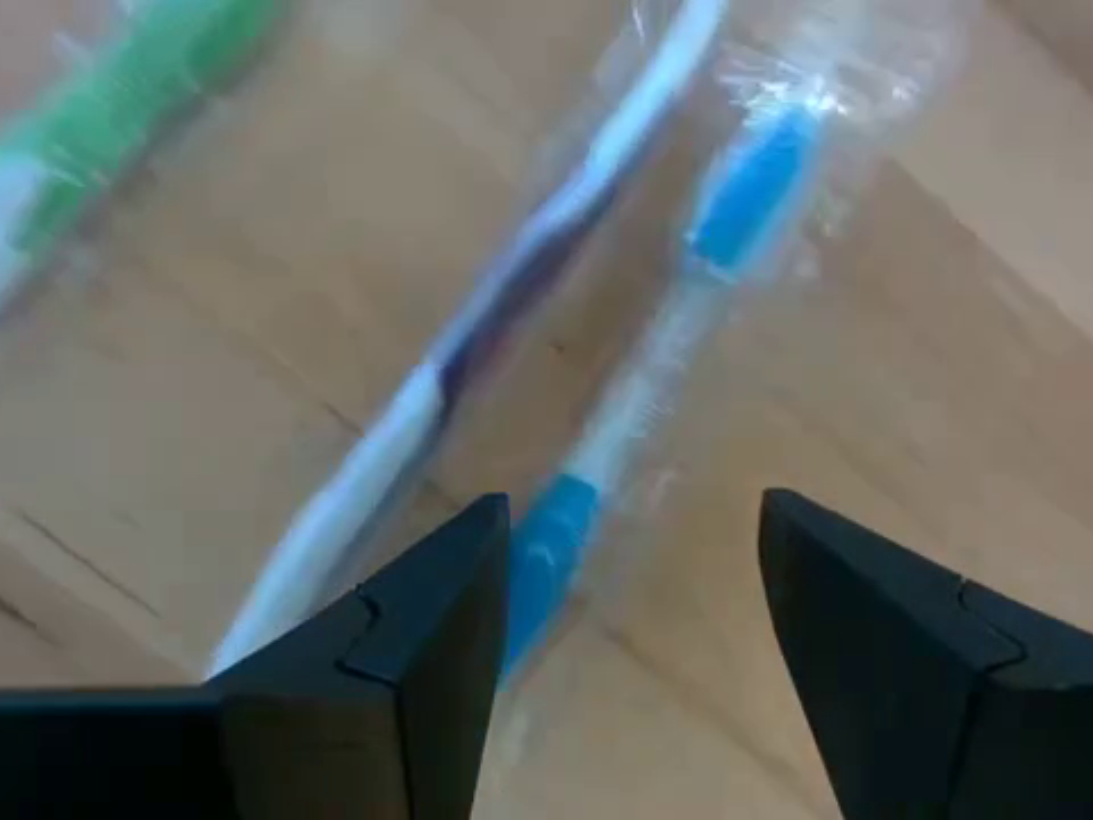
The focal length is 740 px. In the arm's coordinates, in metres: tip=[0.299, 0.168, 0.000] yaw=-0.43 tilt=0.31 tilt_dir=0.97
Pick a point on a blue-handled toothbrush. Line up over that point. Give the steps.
Blue-handled toothbrush: at (606, 445)
Where the gripper would land: (640, 513)
Offset right in the image: about -0.005 m
Offset up in the image: about 0.011 m
Image right, in the arm's axes = (cos(yaw), sin(yaw)) = (cos(-0.43), sin(-0.43)) = (0.909, -0.417)
Image up, in the arm's axes = (-sin(yaw), cos(yaw)) = (0.417, 0.909)
Move = offset right * image right + offset up * image up = -0.005 * (0.909, -0.417) + 0.011 * (0.417, 0.909) = (0.000, 0.012) m
Goal = tip + move = (0.299, 0.168) + (0.000, 0.012) = (0.299, 0.180) m
Length of the move = sqrt(0.000^2 + 0.012^2) = 0.012 m
Lined up before the move (within 0.02 m)? 0.012 < 0.02, so yes
